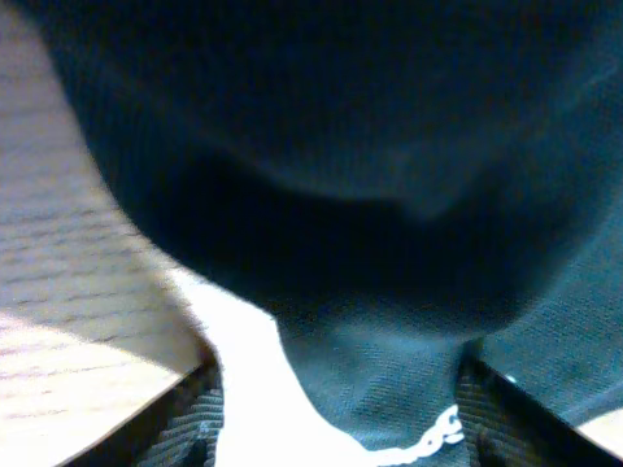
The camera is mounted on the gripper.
1. Tell me by how much the spot at pixel (265,383) is farther from the camera than the spot at pixel (453,171). Answer in cm. Number only.
3.2
2. how far between the spot at pixel (589,291) and the spot at pixel (13,226)
Answer in cm. Number only.
10.7
3. is the camera less than 15 centimetres away from the spot at pixel (526,108)
(yes/no)
Yes
4. Measured from the camera, is the spot at pixel (589,291) farther than the spot at pixel (313,445)? (yes/no)
No
5. distance from camera to the spot at pixel (586,257)? Answer in cm. Number only.
8.0
6. camera to the spot at pixel (13,226) distance pls
Answer in cm. Number only.
6.6
7. If I drew a straight line from the spot at pixel (586,257) to the spot at pixel (453,171), how long would it be? Answer in cm. Number only.
3.8
